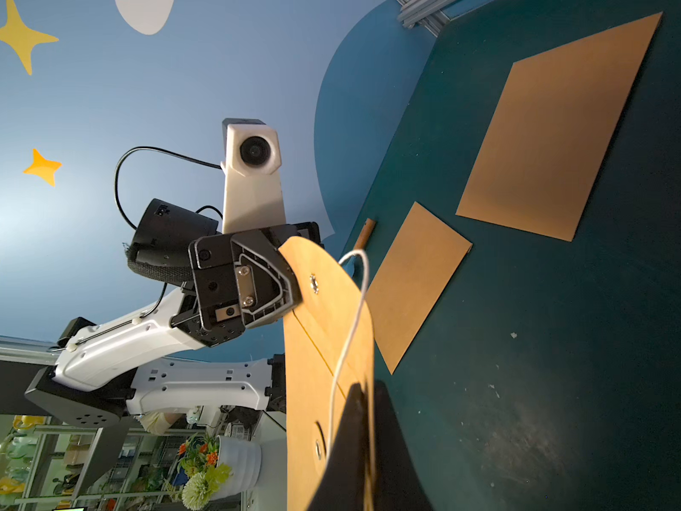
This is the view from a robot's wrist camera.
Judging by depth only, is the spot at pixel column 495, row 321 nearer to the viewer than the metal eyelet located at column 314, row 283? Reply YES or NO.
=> NO.
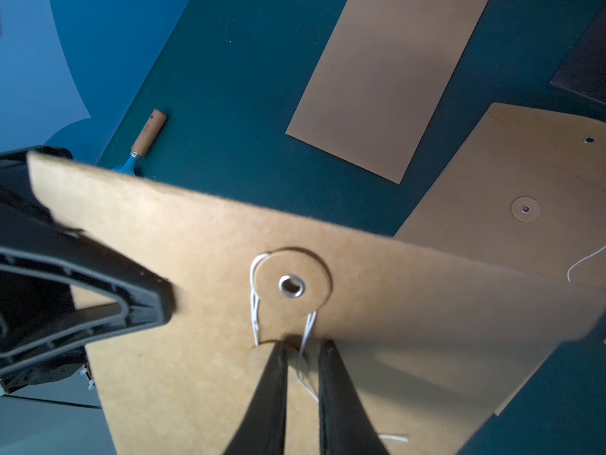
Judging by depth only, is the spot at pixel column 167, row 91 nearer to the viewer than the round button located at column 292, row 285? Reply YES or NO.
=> NO.
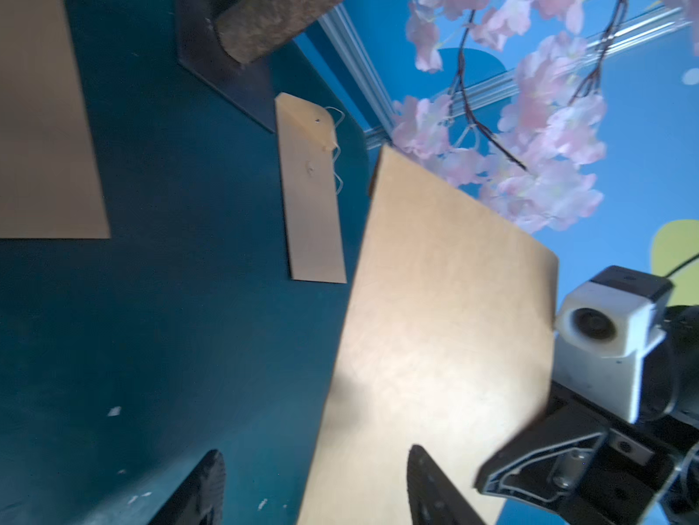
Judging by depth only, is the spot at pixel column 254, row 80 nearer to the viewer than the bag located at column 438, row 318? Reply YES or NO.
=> NO.
